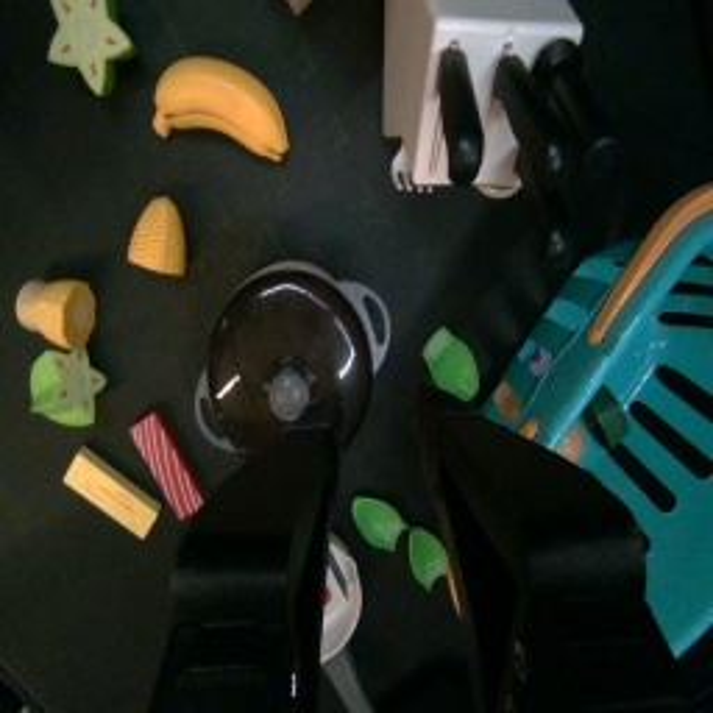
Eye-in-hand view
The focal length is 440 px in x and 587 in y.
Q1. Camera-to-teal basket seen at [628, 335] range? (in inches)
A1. ~10.0 inches.

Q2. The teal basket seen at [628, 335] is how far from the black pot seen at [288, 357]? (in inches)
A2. ~8.2 inches.

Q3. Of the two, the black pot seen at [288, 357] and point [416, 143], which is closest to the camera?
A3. Point [416, 143].

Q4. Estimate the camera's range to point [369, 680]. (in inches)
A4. ~17.8 inches.

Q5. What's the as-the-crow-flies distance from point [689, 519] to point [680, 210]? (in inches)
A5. ~7.0 inches.

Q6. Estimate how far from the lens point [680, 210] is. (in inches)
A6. ~9.4 inches.

